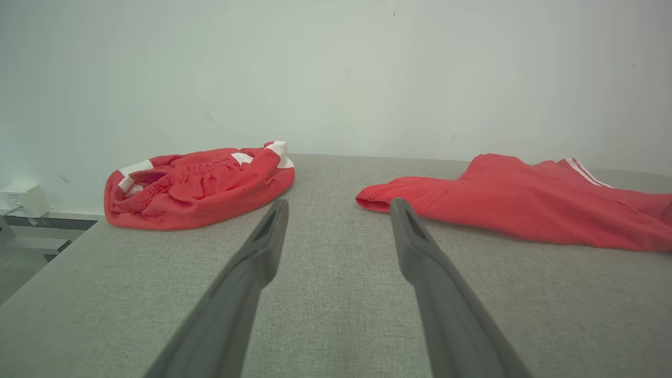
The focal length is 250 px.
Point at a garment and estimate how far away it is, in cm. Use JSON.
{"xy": [176, 192], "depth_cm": 28.0}
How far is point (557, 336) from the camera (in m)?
0.19
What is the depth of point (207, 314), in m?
0.06
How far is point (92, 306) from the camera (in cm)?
20.2
